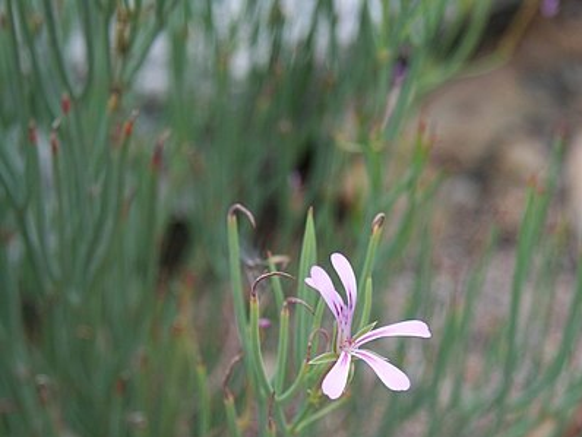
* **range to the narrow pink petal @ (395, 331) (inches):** 16
